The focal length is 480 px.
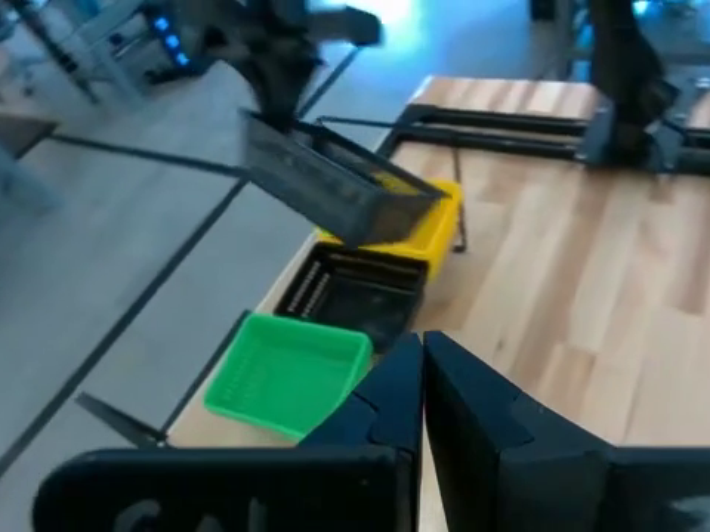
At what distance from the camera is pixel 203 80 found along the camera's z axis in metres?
3.321

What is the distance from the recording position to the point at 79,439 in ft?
5.594

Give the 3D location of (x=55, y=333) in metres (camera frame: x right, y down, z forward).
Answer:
(-1.291, 0.291, 2.105)

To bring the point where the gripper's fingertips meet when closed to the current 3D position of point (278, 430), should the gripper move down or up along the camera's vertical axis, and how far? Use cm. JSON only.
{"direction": "down", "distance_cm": 14.5}

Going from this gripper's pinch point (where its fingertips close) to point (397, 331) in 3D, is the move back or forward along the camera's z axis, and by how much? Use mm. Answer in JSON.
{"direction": "forward", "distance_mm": 435}

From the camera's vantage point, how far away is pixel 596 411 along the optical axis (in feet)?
1.569

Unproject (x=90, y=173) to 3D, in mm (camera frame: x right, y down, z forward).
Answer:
(-1573, -552, 2915)

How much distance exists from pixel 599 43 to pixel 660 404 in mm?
410

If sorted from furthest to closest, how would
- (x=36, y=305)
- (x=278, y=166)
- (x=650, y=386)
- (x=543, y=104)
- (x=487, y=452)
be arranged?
(x=36, y=305), (x=543, y=104), (x=650, y=386), (x=278, y=166), (x=487, y=452)

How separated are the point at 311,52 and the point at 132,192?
2.552m

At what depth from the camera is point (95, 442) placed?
1677mm

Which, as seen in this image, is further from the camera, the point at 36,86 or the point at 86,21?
the point at 36,86

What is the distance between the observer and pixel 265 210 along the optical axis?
2.205 meters

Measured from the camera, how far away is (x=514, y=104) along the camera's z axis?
816 millimetres

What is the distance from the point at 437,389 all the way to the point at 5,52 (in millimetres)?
5000

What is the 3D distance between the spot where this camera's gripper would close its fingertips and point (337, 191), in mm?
277

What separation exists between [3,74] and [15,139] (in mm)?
856

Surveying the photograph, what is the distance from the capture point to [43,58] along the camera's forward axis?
401.7 cm

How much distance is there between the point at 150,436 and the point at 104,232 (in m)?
2.229

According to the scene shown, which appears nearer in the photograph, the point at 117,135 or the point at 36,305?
the point at 36,305

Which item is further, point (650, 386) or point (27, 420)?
point (27, 420)

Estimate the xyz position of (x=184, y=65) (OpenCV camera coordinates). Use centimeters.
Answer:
(-118.5, -139.5, 338.4)

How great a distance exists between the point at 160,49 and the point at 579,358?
12.642 feet

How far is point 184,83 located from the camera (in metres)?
3.374

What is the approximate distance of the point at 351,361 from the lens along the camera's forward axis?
1.720 feet

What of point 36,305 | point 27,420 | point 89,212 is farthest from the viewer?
point 89,212

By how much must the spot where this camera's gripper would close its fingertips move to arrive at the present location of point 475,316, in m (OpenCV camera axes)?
(0.136, 0.043, 0.483)
